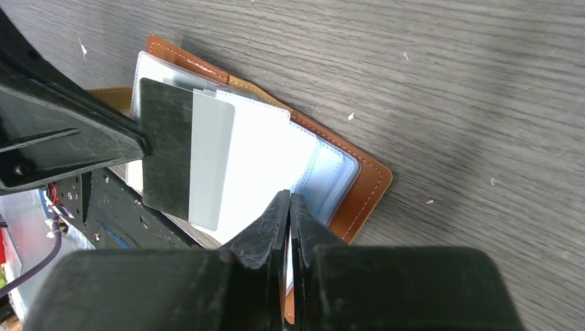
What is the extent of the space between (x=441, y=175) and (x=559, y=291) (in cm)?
5.4

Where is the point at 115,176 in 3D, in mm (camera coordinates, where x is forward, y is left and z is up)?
(286, 173, -9)

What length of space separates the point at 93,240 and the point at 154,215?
0.13 meters

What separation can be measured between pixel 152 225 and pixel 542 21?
10.81 inches

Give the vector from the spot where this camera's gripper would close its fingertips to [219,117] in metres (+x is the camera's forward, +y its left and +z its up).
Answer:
(0.002, 0.035, 0.042)

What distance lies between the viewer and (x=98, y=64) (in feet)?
0.85

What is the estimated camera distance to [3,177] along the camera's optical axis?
16.0cm

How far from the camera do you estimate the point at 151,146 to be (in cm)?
16.8

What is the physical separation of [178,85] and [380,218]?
120 millimetres

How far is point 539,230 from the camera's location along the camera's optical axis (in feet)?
0.34

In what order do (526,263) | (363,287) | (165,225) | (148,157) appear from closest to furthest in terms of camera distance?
(363,287) < (526,263) < (148,157) < (165,225)

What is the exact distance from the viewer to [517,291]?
0.360 feet

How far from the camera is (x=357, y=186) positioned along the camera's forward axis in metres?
0.13

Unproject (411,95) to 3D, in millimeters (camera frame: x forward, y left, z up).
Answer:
(118, -47, 28)

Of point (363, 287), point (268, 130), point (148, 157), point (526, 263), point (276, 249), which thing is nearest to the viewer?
point (363, 287)

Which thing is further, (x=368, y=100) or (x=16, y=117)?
(x=16, y=117)

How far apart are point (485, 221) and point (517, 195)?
0.57 inches

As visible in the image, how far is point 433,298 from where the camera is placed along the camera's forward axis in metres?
0.03

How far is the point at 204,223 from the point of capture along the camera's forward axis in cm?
17.9

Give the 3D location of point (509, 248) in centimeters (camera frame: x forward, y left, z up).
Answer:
(10.9, -7.9, -3.0)

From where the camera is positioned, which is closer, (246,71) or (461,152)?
(461,152)

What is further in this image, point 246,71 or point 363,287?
point 246,71

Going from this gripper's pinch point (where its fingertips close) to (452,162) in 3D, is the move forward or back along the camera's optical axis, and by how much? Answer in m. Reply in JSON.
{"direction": "back", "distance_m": 0.035}

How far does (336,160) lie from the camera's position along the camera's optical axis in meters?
0.13

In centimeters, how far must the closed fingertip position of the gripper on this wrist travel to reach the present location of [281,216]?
4.1

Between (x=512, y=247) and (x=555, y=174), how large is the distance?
0.098ft

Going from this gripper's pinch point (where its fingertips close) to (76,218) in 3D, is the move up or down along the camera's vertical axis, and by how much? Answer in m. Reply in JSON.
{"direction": "down", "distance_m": 0.042}
